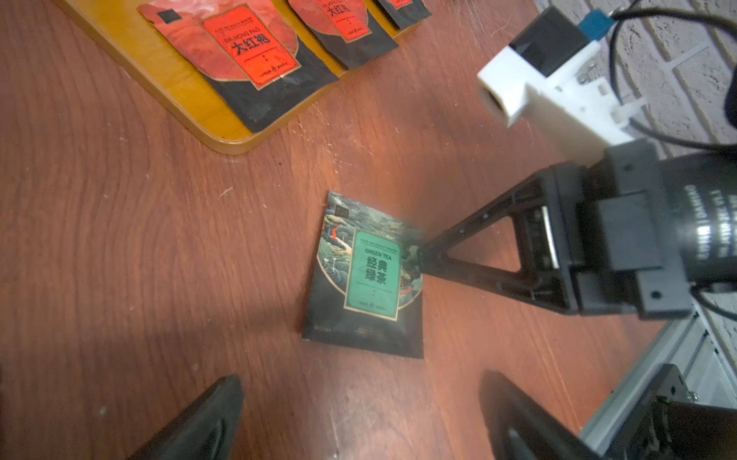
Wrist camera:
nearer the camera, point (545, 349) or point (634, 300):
point (634, 300)
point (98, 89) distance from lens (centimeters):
13.4
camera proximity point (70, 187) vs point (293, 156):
point (70, 187)
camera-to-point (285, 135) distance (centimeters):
17.7
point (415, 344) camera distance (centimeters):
17.6
